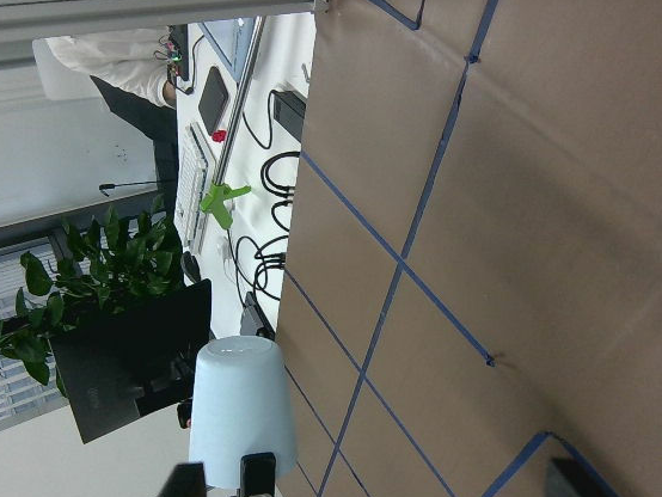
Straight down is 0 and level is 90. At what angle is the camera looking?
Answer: About 62°.
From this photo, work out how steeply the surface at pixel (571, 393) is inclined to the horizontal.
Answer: About 0°.
